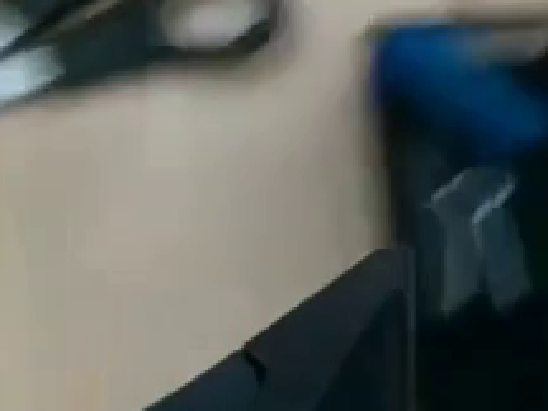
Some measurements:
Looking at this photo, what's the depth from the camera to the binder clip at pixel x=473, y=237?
~219mm
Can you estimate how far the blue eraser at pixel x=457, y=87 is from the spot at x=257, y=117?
~61mm
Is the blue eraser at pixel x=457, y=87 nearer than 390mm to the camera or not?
yes
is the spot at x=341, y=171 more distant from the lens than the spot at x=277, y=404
yes
